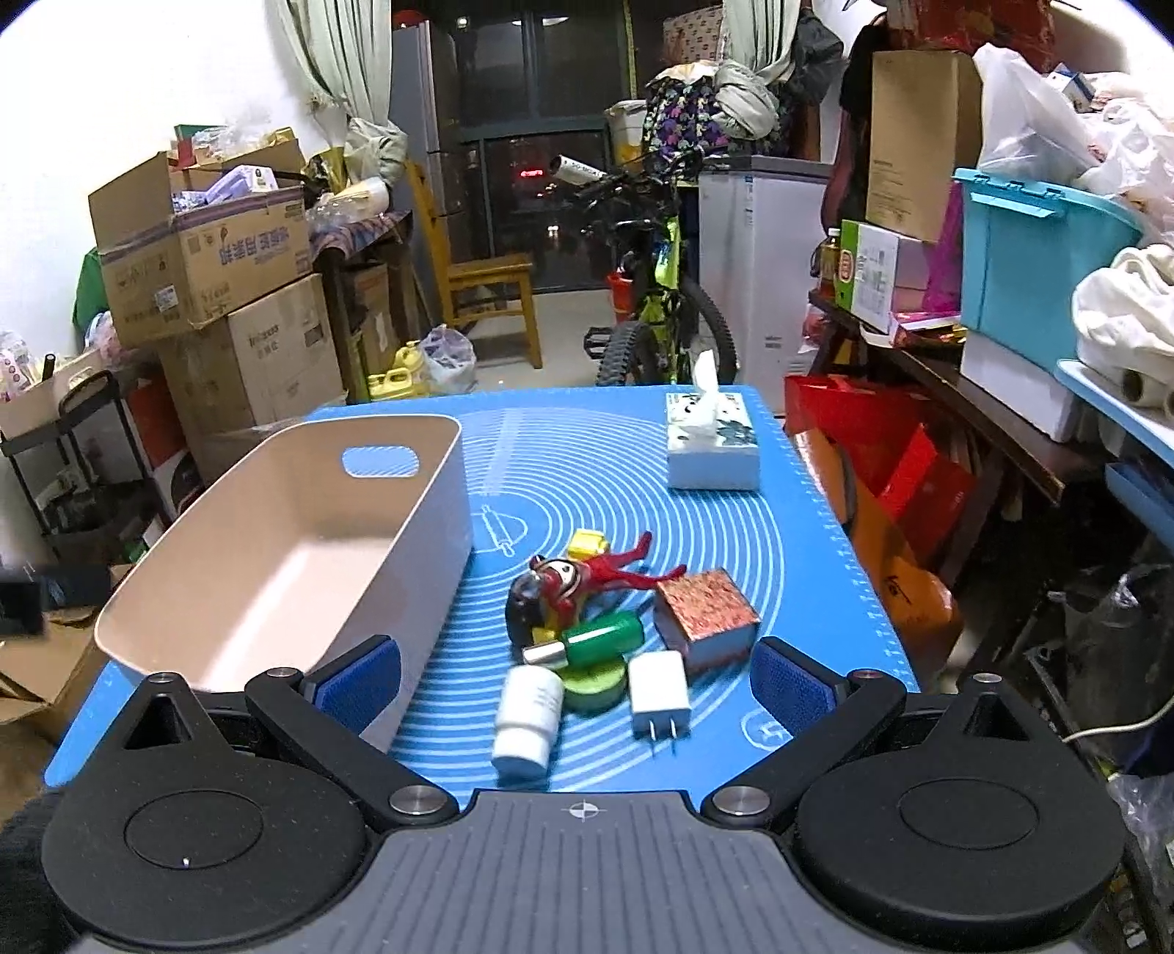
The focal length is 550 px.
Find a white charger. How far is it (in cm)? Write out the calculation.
Pixel: (658, 694)
Edge pixels: (629, 699), (689, 693)
Apparent size = √((689 - 629)² + (699 - 693)²) = 60 px
Actual size ≈ 3.6 cm
Distance from the camera = focal length × actual size / apparent size = 550 × 3.6 / 60 = 33.0 cm
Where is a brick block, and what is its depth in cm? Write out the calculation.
Pixel: (706, 613)
Edge pixels: (690, 574), (723, 667)
Apparent size = √((723 - 690)² + (667 - 574)²) = 99 px
Actual size ≈ 6.8 cm
Distance from the camera = focal length × actual size / apparent size = 550 × 6.8 / 99 = 37.8 cm
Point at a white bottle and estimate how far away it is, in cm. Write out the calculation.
Pixel: (524, 716)
Edge pixels: (494, 723), (559, 732)
Apparent size = √((559 - 494)² + (732 - 723)²) = 66 px
Actual size ≈ 3.7 cm
Distance from the camera = focal length × actual size / apparent size = 550 × 3.7 / 66 = 30.8 cm
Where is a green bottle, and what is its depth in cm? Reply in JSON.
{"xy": [598, 637], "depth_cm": 33.3}
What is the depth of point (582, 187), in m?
1.331
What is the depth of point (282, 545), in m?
0.458
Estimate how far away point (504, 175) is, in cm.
272.0
